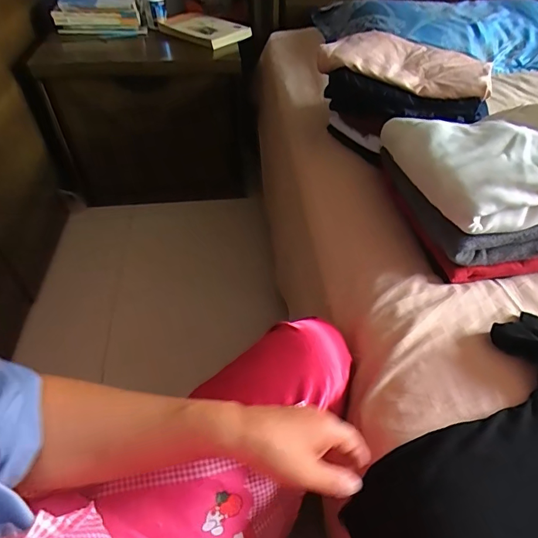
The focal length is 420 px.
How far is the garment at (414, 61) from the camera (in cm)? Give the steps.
Edges: (319, 47), (491, 88)
Actual size: about 31.9 cm
Size in pixels = sqrt((491 - 319)^2 + (88 - 47)^2) = 177 px
Depth = focal length * actual size / size in pixels = 420 * 31.9 / 177 = 75.7 cm
